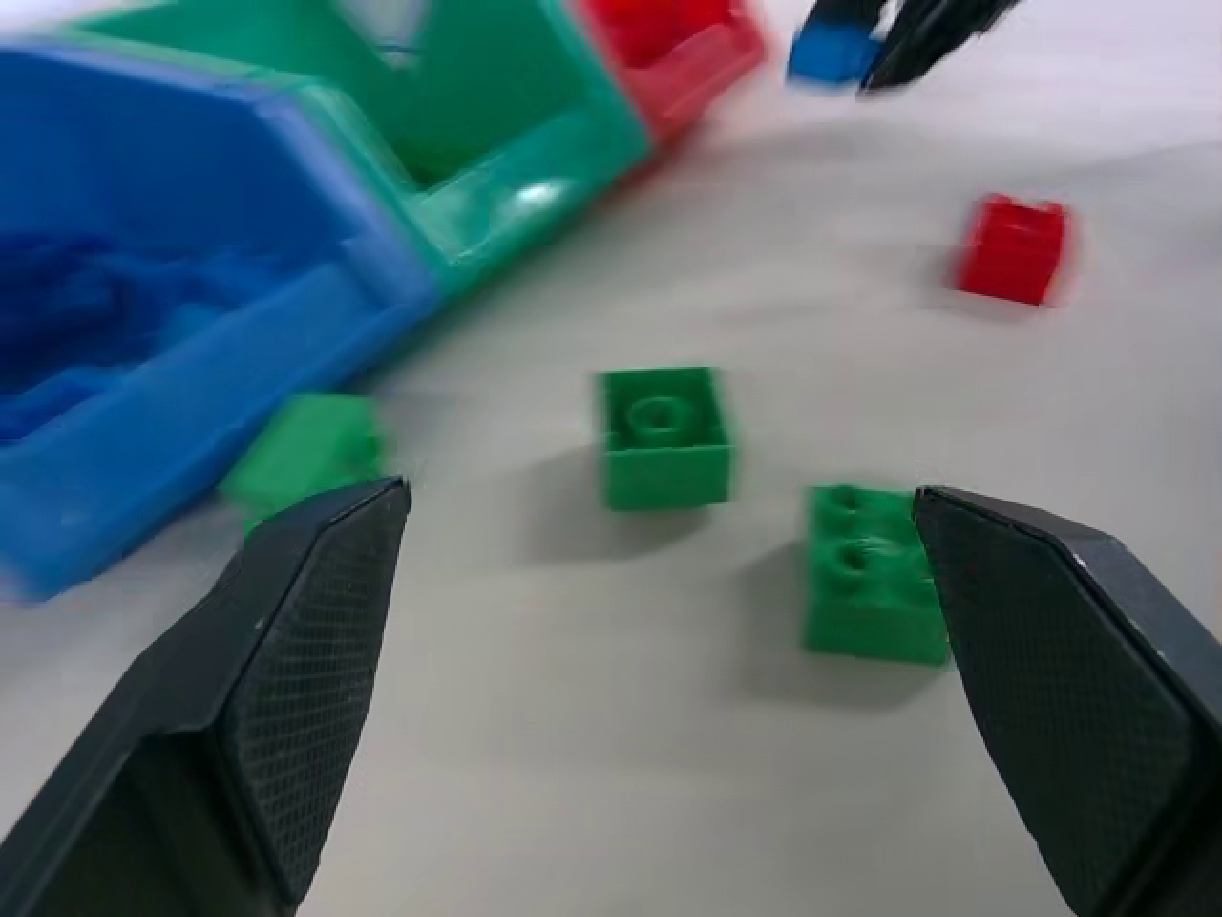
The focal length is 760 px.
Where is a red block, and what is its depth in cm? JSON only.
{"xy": [1016, 247], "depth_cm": 24.2}
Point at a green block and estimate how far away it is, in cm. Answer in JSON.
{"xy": [669, 447], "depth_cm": 17.5}
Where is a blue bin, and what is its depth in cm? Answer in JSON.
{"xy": [149, 419], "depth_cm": 16.4}
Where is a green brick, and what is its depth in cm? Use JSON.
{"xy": [325, 444], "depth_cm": 17.1}
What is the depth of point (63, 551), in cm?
15.3
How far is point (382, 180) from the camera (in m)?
0.209
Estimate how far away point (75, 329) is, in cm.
24.2
